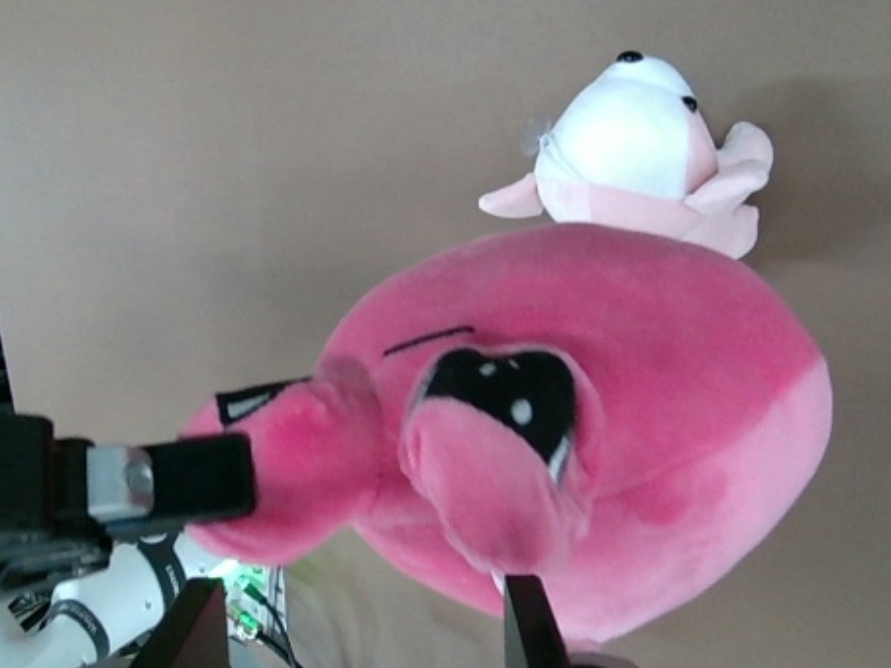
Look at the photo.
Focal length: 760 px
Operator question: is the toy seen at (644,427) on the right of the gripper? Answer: Yes.
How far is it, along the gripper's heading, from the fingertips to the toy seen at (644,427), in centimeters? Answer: Roughly 5.2 centimeters.
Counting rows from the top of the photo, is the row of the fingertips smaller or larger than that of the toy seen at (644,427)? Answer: Larger.
